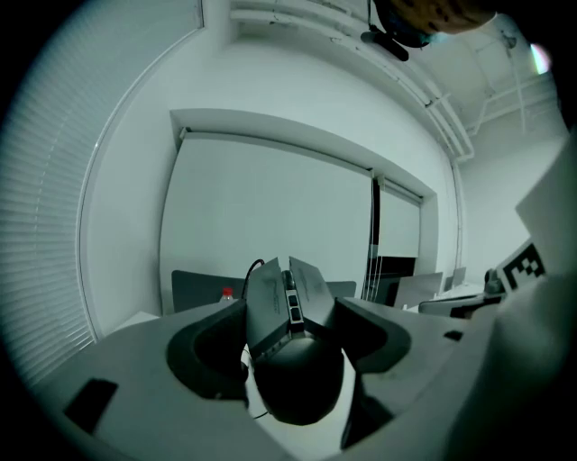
| viewer distance to point x=279, y=217 | 71.6 centimeters |
| point x=300, y=341-point x=240, y=266 closer to camera | Point x=300, y=341 |
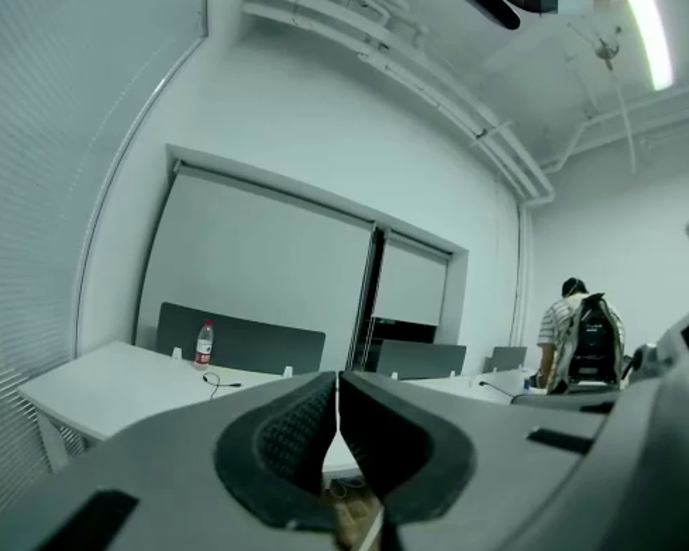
| viewer distance to point x=312, y=307 | 124.6 centimeters |
| point x=431, y=223-point x=382, y=400 closer to camera | Point x=382, y=400 |
